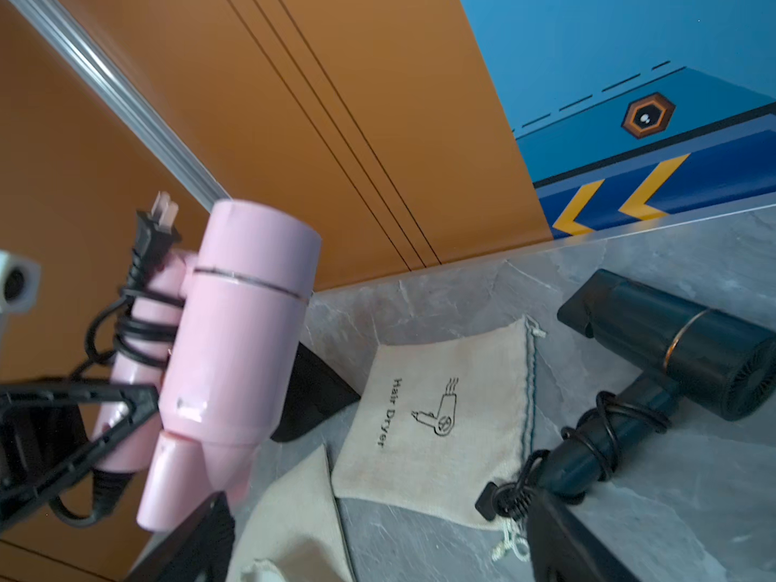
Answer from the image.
(1) In a left-right mirrored copy of the photo, which side of the pink hair dryer at (237, 325) is the black hair dryer at (685, 352) on, right or left?
A) right
B) left
Solution: B)
(2) If the black hair dryer at (685, 352) and the pink hair dryer at (237, 325) were packed in a box in reverse order from how the photo shows them, which side would the black hair dryer at (685, 352) be on, left or right?
A) left
B) right
Solution: A)
